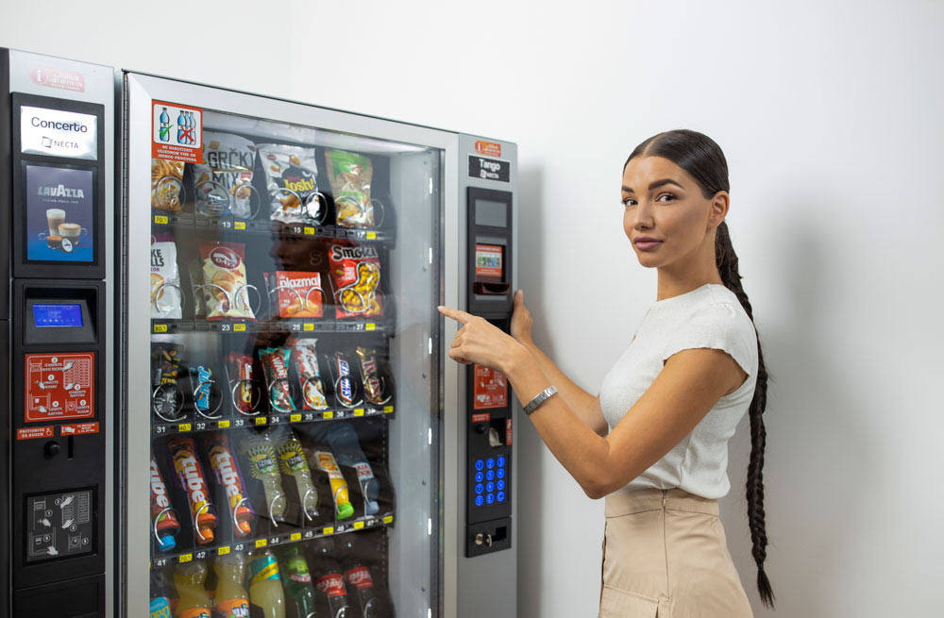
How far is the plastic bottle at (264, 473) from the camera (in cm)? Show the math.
Endpoints: (253, 433), (278, 525)
True size ≈ 28.5 cm
Size in pixels = √((278 - 253)² + (525 - 433)²) = 95 px
Focal length ≈ 660 px
Distance from the camera = focal length · true size / size in pixels = 660 · 28.5 / 95 = 198.0 cm
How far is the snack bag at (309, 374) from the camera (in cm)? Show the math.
Endpoints: (302, 338), (315, 410)
True size ≈ 22.3 cm
Size in pixels = √((315 - 302)² + (410 - 338)²) = 73 px
Distance from the camera = focal length · true size / size in pixels = 660 · 22.3 / 73 = 201.6 cm
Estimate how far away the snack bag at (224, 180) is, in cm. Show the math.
Endpoints: (224, 132), (224, 216)
True size ≈ 23.1 cm
Size in pixels = 216 - 132 = 84 px
Distance from the camera = focal length · true size / size in pixels = 660 · 23.1 / 84 = 181.5 cm
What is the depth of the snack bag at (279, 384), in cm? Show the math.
Endpoints: (275, 347), (280, 413)
True size ≈ 19.4 cm
Size in pixels = √((280 - 275)² + (413 - 347)²) = 66 px
Distance from the camera = focal length · true size / size in pixels = 660 · 19.4 / 66 = 194.0 cm
